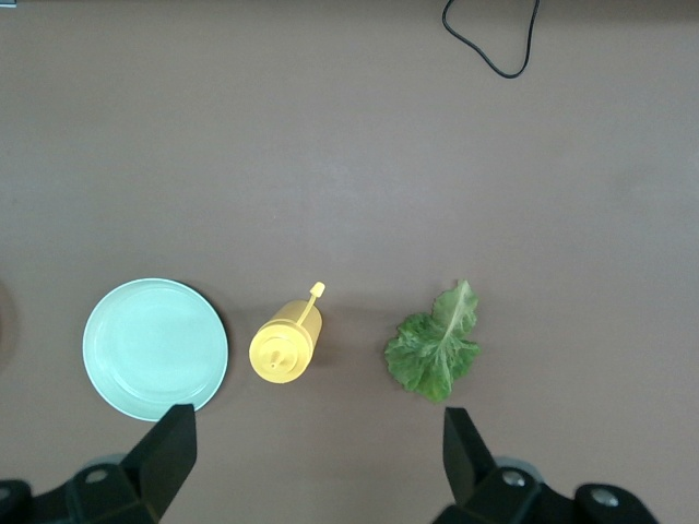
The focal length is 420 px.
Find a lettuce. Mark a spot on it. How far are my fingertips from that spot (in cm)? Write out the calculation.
Where the fingertips would meet: at (324, 417), depth ≈ 16.4 cm
Lettuce: at (436, 352), depth ≈ 57.5 cm
Forward = object depth − fingertip depth = 57.5 − 16.4 = 41.1 cm
Right of the fingertips ≈ 12.5 cm
Down from the fingertips ≈ 6.0 cm
Distance = √(forward² + right² + down²) = √(41.1² + 12.5² + 6.0²) = 43.4 cm
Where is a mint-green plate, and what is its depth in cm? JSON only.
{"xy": [155, 348], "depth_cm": 58.8}
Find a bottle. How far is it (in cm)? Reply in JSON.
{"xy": [286, 344], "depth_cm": 41.8}
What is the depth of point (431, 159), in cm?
57.5
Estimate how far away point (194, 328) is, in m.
0.584
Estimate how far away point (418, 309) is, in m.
0.591
